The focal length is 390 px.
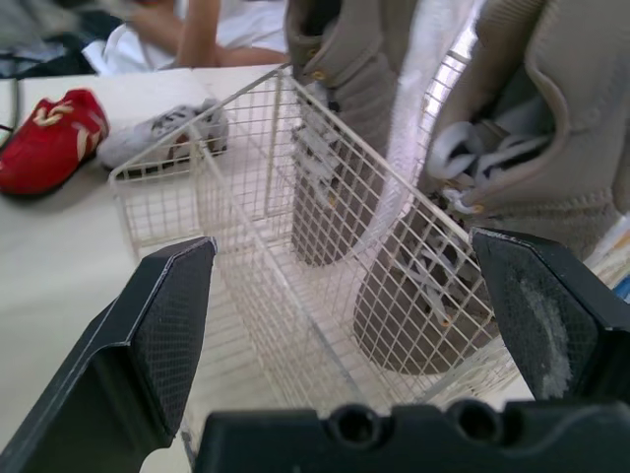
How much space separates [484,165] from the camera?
150 millimetres

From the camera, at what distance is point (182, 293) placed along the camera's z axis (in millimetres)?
77

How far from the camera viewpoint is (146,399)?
0.207 feet

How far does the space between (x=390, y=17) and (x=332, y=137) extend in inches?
2.99

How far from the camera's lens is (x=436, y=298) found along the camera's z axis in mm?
193

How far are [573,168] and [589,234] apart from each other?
0.027 metres

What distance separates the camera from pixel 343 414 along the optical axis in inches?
2.09

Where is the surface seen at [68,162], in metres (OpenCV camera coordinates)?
(-0.269, -0.081, 0.412)

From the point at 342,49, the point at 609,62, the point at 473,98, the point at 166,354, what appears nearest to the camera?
the point at 166,354

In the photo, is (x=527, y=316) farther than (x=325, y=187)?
No

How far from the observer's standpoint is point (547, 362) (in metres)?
0.069

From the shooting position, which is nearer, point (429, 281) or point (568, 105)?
point (568, 105)

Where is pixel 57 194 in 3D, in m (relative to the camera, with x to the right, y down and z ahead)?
(-0.277, -0.045, 0.408)

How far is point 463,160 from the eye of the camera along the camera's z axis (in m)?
0.153

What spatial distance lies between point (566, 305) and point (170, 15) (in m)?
1.101

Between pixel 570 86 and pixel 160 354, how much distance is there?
12.8 centimetres

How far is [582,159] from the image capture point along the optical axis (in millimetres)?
120

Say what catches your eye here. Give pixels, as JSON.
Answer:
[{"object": "small grey-and-white shoe", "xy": [168, 148]}]
